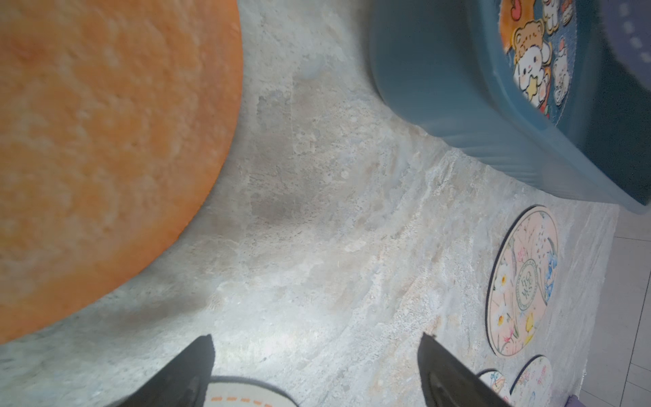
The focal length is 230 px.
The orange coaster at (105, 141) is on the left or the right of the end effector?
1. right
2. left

2.

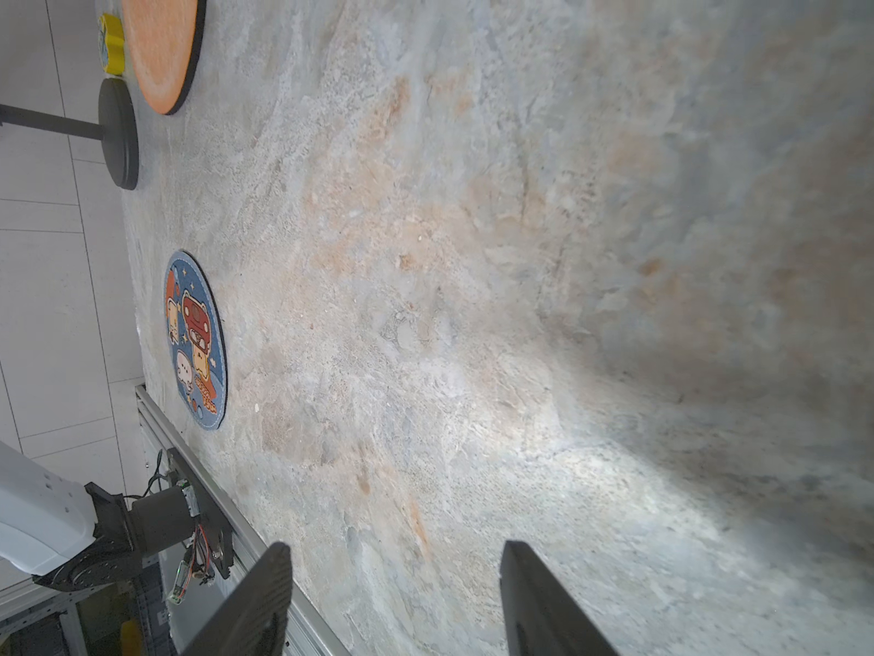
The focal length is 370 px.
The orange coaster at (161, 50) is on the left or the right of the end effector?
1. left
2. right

1.

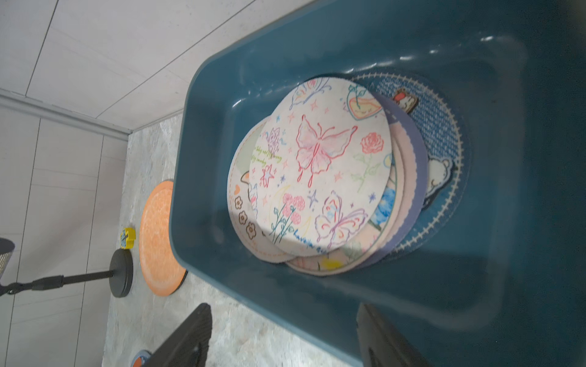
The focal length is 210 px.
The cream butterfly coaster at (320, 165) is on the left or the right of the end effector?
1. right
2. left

1.

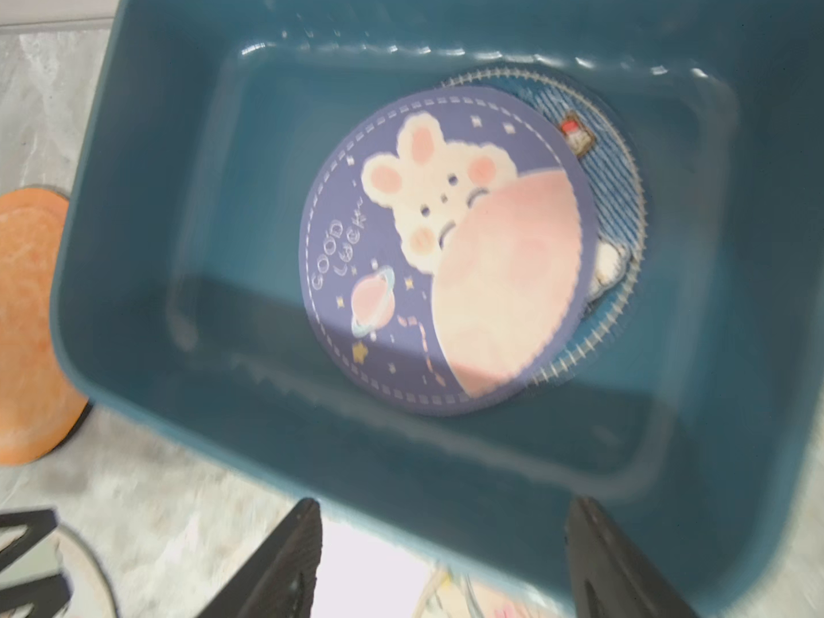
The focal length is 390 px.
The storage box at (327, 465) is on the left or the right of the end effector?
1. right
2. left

2.

